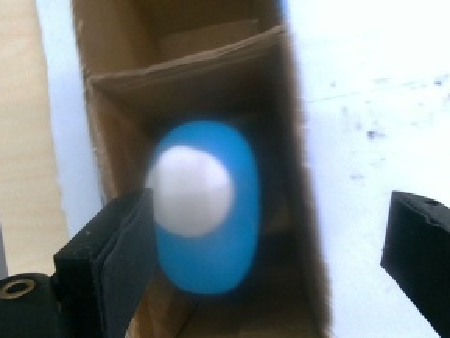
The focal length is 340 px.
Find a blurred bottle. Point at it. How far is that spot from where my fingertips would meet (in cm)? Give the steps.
Where the fingertips would meet: at (265, 209), depth ≈ 11.4 cm
Blurred bottle: at (210, 240), depth ≈ 13.2 cm
Forward = object depth - fingertip depth = 13.2 - 11.4 = 1.8 cm
Right of the fingertips ≈ -2.0 cm
Down from the fingertips ≈ 1.3 cm
Distance = √(forward² + right² + down²) = √(1.8² + (-2.0)² + 1.3²) = 3.0 cm
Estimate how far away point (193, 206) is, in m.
0.12
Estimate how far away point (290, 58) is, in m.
0.15
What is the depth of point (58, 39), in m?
0.35
